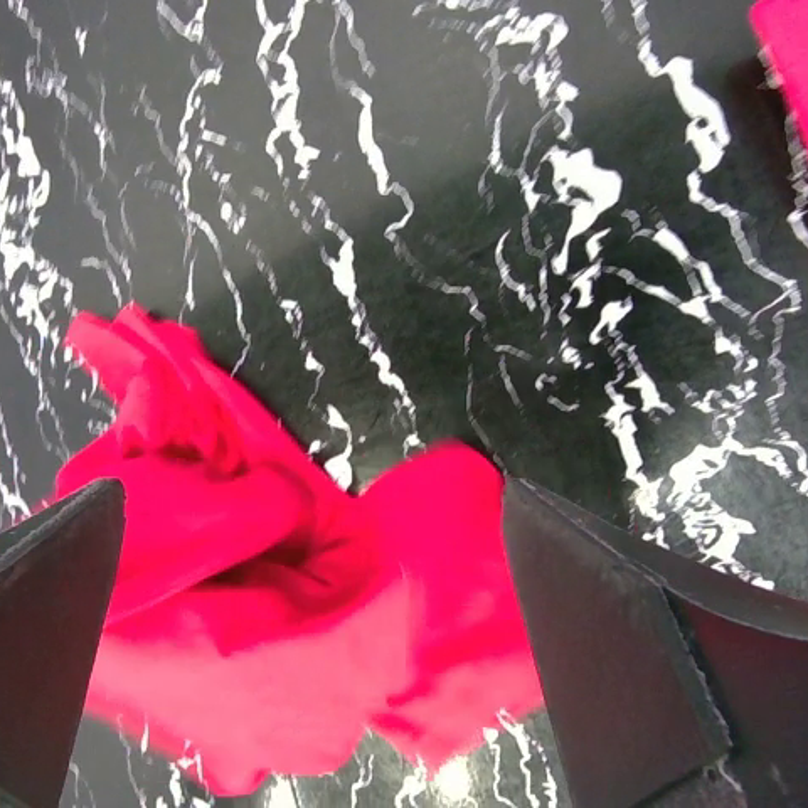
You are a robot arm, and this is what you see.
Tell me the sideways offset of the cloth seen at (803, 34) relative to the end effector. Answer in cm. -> 18.6 cm right or so.
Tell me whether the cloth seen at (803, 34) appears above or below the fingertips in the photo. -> The cloth seen at (803, 34) appears above the fingertips in the photo.
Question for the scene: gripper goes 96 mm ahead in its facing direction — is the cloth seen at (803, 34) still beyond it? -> Yes.
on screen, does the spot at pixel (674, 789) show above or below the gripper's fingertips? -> In the image, the spot at pixel (674, 789) is below the gripper's fingertips.
